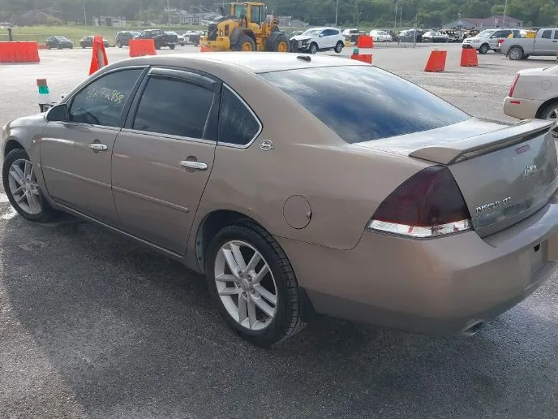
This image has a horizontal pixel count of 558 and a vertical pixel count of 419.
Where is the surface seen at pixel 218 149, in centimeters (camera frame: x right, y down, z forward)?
(-34, -34, 305)

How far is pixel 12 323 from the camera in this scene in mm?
3267

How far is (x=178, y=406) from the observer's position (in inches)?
102

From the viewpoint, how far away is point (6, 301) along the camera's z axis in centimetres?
353

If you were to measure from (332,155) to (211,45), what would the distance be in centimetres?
2663

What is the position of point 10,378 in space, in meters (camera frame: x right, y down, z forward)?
(-1.38, 0.87, 2.76)

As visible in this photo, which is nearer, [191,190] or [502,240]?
[502,240]

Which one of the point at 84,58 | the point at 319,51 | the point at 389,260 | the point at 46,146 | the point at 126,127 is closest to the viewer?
the point at 389,260

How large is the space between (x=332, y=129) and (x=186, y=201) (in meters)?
0.99

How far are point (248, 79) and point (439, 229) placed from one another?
1426 millimetres

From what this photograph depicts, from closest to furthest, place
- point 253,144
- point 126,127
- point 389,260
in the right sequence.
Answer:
point 389,260 < point 253,144 < point 126,127

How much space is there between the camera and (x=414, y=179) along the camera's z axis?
2.37 meters

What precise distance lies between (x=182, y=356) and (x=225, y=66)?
5.65ft

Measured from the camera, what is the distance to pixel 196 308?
138 inches

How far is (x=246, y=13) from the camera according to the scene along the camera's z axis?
2850 cm

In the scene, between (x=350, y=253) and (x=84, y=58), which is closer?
(x=350, y=253)

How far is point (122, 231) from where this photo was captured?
3823 millimetres

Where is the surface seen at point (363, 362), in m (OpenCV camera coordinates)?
(0.46, 0.83, 2.96)

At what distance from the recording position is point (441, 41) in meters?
61.8

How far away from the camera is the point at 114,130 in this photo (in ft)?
12.2

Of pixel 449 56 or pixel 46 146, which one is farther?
pixel 449 56

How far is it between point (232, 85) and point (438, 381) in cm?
197

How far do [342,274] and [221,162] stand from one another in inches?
37.3
